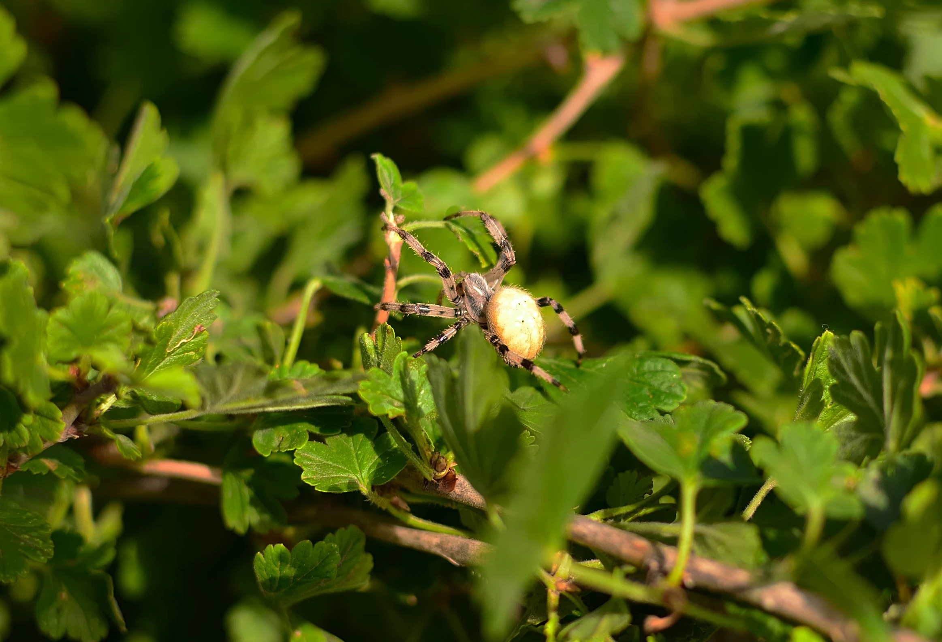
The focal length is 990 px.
**Question:** What's the depth of the thin twig located at <410, 100> in this frame? Measure in inches. Reply in plain English.
**Answer:** I'd say 8.7 inches.

**Question:** From this vantage point, how far off is the green stem located at <216, 232>? Measure in inches. Reply in plain English.
**Answer:** Roughly 6.8 inches.

